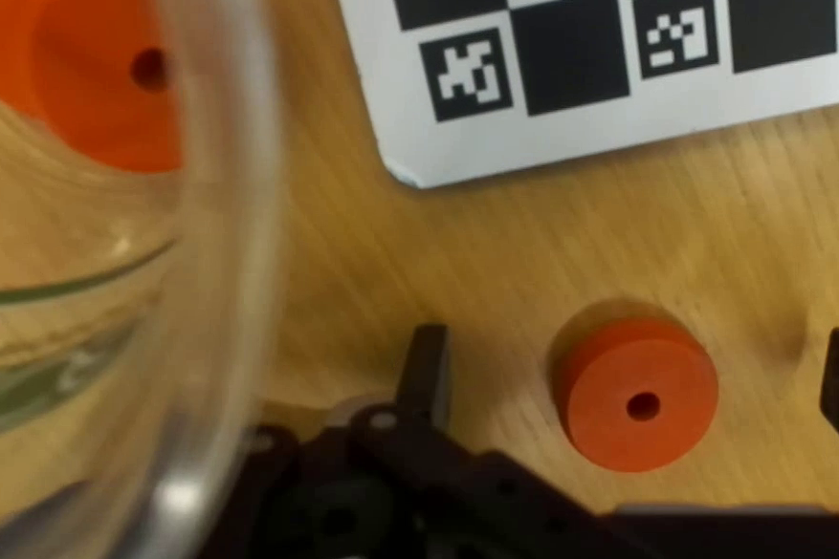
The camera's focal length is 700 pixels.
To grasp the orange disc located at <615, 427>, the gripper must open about 3.7 centimeters.
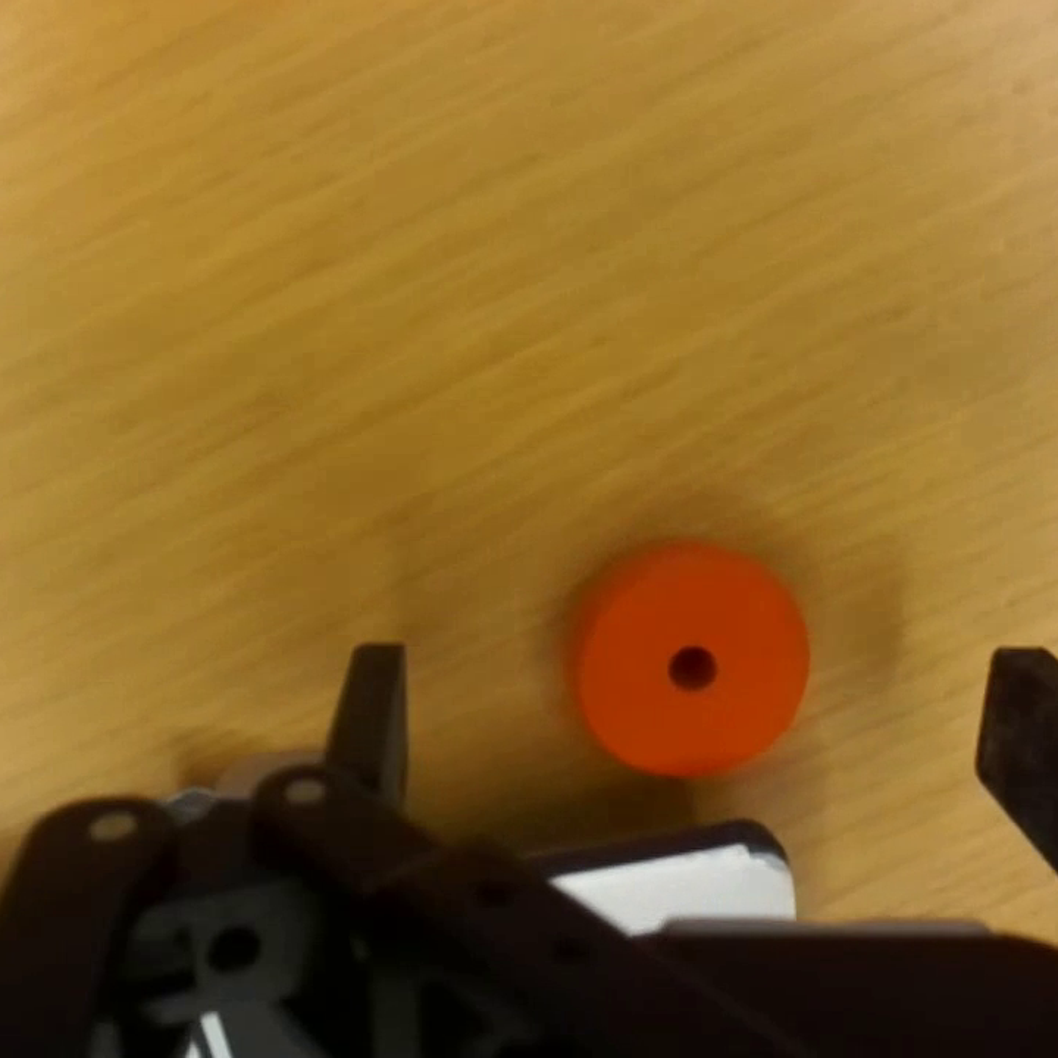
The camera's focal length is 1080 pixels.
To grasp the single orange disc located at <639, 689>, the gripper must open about 3.8 centimeters.
